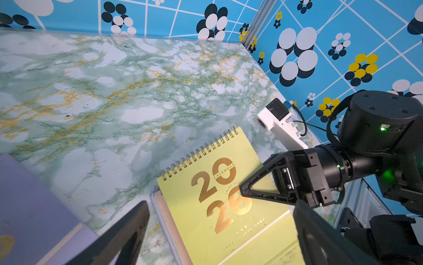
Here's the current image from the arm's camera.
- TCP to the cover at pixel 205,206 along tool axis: 8 cm
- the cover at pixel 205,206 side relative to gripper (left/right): left
